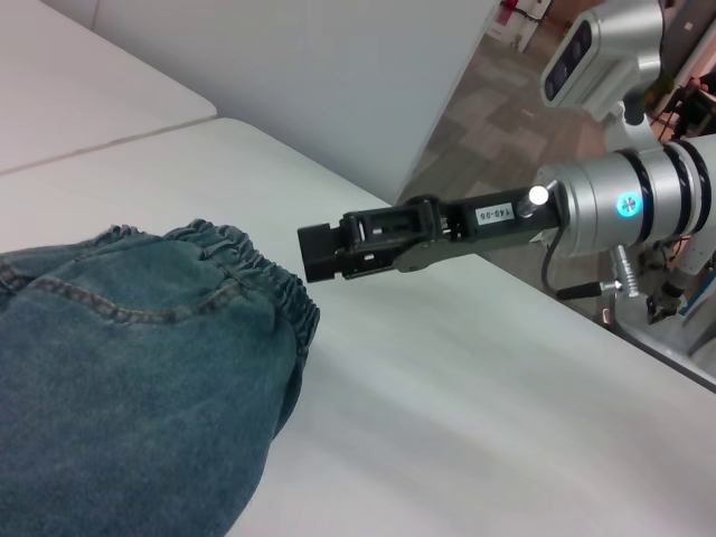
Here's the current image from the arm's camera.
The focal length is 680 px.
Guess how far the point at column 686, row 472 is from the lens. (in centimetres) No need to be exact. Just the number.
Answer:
48
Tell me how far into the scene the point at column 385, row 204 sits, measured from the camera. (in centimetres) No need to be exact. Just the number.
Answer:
67
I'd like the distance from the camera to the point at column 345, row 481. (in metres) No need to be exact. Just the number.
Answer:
0.34
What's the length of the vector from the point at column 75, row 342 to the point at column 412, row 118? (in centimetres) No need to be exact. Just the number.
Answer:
46
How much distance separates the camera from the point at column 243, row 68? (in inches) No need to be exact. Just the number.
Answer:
28
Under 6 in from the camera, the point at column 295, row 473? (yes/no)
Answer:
no
